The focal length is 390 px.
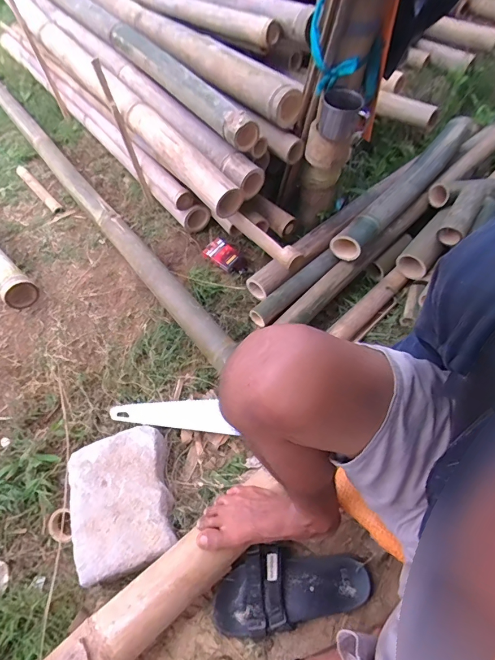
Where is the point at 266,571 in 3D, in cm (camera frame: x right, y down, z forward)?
(3.5, 42.8, 69.2)

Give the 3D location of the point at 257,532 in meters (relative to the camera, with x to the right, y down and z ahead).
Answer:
(0.017, 0.329, 0.635)

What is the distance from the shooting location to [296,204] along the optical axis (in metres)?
1.112

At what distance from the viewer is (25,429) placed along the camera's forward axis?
0.867 meters

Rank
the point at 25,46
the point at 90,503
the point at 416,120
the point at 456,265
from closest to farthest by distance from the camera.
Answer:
the point at 456,265 < the point at 90,503 < the point at 416,120 < the point at 25,46

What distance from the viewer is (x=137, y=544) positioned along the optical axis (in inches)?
27.27

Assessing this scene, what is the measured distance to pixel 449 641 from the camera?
0.257 m

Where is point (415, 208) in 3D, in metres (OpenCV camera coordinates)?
(0.475, -0.346, 1.108)

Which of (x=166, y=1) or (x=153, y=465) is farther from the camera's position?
(x=166, y=1)

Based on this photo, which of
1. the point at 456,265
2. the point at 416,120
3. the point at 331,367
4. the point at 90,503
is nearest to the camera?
the point at 456,265

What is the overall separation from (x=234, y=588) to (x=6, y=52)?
2.467m

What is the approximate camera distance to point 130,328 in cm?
98.0

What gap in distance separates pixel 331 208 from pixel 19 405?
94.4 cm

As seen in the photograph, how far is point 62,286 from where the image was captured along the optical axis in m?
1.039

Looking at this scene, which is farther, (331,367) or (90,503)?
(90,503)

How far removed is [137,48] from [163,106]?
0.179 metres

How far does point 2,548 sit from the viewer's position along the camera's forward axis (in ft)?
2.537

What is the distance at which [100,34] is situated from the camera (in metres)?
1.149

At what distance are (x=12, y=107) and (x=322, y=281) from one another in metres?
1.357

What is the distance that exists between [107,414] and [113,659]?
17.83 inches

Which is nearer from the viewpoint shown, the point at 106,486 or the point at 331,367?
the point at 331,367

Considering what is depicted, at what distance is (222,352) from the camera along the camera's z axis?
81.8 centimetres

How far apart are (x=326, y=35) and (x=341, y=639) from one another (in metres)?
0.938
